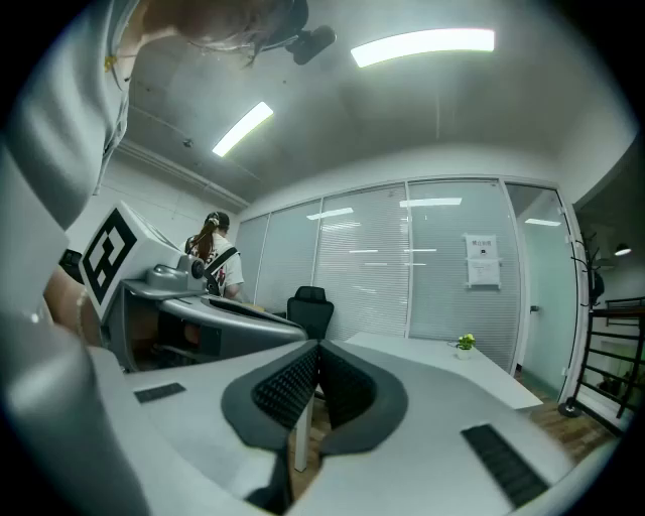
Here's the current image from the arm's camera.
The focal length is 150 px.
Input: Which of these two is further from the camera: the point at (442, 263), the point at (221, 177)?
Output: The point at (221, 177).
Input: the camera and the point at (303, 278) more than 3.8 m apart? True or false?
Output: False.
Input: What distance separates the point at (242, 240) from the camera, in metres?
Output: Around 2.75 m.
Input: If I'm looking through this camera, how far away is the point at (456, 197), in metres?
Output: Around 1.18 m.
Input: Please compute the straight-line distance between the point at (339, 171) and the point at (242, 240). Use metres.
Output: Around 2.14 m.
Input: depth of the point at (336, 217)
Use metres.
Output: Around 1.81 m.
